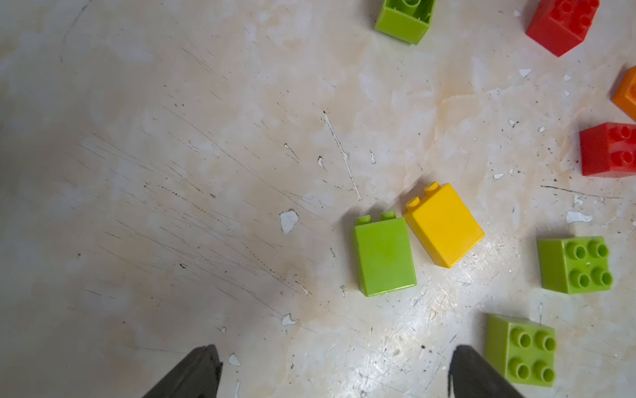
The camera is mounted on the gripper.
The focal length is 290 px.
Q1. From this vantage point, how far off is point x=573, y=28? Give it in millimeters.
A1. 193 millimeters

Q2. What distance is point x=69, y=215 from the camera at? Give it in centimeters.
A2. 16.7 centimeters

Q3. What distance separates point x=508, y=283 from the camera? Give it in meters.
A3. 0.189 meters

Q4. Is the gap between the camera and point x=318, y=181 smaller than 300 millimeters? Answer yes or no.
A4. yes

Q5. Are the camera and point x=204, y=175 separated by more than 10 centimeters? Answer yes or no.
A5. yes

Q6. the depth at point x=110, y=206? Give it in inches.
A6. 6.7 inches

